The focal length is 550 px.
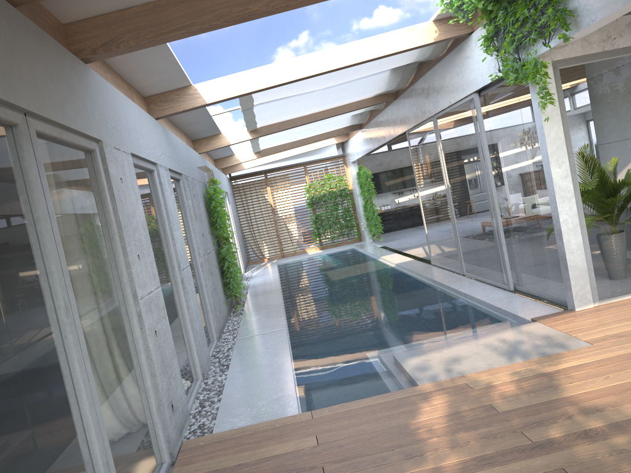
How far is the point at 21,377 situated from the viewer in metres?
2.31

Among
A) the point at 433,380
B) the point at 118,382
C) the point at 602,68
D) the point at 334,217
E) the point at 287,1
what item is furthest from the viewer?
the point at 334,217

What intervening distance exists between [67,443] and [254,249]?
17021 millimetres

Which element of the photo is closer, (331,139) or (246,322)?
(246,322)

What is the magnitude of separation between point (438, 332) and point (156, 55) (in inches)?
170

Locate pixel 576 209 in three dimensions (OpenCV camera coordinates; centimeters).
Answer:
(277, -29, 581)

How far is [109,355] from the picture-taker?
3.44m

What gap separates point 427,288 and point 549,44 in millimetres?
4709

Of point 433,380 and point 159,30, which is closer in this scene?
point 159,30

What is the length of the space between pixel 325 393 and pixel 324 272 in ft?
27.9

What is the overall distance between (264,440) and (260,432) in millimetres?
165

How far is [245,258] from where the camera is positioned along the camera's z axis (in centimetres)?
1816

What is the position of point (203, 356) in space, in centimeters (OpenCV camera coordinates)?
(-130, 140, 637)

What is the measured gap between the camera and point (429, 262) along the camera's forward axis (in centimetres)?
1147

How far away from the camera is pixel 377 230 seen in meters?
16.9

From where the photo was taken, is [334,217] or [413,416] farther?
[334,217]

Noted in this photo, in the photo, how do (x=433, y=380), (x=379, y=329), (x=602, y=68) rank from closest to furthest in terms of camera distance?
(x=433, y=380), (x=602, y=68), (x=379, y=329)

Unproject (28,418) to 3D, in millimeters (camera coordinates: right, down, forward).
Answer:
(-1207, 765, 2295)

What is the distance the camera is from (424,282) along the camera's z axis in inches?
379

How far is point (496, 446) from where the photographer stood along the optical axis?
3.40 m

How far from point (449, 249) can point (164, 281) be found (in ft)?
19.0

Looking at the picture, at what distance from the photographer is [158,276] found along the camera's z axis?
17.3 ft

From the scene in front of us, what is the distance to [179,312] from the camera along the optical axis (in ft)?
19.2
